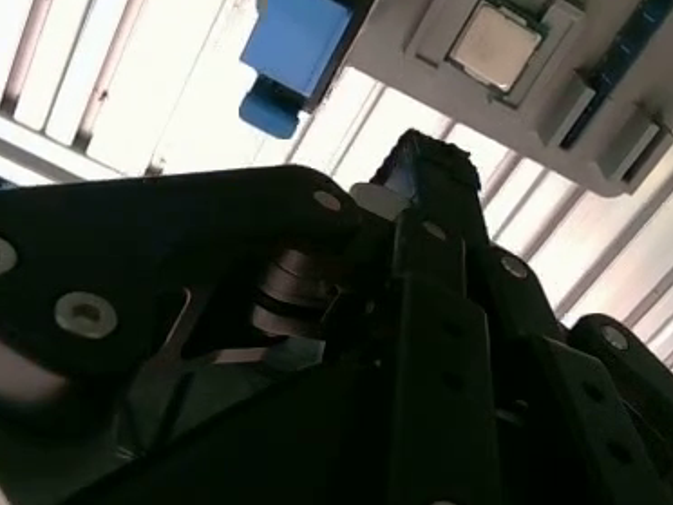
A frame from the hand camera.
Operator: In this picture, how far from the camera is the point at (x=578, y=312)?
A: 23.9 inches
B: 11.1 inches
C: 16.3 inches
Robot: C
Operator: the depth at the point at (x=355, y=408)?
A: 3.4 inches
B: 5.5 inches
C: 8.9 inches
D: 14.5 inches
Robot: A
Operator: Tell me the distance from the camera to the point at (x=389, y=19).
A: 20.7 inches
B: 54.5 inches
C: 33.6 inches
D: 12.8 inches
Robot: D
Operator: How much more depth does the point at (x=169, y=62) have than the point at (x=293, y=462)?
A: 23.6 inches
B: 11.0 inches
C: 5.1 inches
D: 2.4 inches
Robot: B
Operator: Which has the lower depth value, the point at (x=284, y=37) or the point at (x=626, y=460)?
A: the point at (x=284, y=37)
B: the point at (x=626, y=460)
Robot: B
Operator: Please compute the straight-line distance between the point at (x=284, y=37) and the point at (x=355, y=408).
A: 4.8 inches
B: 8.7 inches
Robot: A
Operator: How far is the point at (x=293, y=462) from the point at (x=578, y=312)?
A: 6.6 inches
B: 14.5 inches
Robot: B
